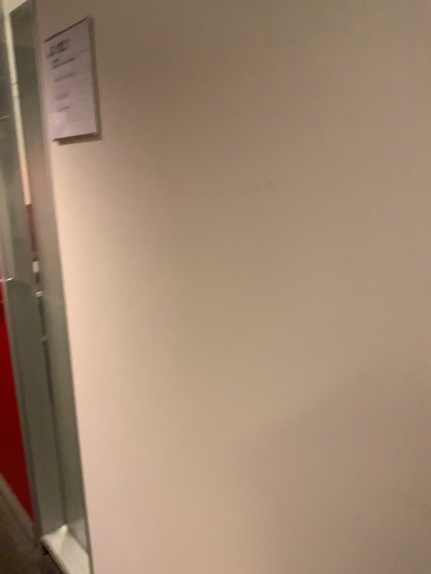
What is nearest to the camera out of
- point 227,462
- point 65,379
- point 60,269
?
point 227,462

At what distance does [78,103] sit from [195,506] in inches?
32.8

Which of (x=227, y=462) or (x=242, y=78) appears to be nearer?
(x=242, y=78)

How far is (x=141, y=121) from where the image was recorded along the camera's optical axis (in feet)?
2.71

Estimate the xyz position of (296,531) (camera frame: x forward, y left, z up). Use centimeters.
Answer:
(70, -12, -36)

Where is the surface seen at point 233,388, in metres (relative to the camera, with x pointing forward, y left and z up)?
(0.75, -0.03, -0.17)

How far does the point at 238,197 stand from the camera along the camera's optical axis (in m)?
0.67

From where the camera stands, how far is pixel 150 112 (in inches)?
31.5

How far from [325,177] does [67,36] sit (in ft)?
2.36

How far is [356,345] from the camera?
1.84ft

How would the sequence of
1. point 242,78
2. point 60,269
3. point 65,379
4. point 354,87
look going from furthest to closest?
1. point 65,379
2. point 60,269
3. point 242,78
4. point 354,87

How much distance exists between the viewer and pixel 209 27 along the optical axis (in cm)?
66

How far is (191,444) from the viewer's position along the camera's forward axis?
878 millimetres

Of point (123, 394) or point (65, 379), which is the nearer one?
point (123, 394)

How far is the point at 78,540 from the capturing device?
5.87 ft

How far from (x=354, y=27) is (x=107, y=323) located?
2.52ft

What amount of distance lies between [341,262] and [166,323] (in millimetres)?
406

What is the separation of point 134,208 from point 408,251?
54cm

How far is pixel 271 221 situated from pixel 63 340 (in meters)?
1.21

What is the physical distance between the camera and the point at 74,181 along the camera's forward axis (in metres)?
1.08

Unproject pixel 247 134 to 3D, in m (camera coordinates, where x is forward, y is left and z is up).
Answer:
(0.64, -0.04, 0.20)

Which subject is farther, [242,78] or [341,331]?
[242,78]

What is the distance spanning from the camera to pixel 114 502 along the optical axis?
1.21m
